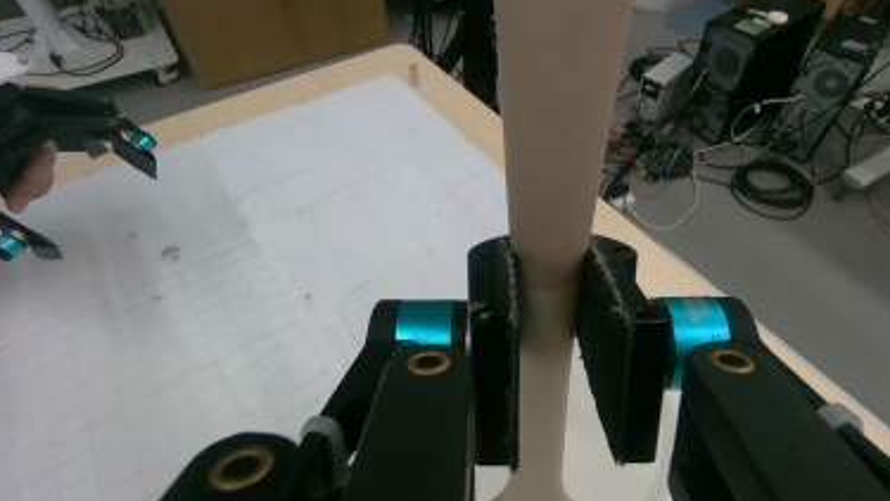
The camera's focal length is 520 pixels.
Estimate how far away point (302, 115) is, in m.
0.648
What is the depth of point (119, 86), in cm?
191.3
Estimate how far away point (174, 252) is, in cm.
49.8
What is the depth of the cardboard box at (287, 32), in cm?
184.3
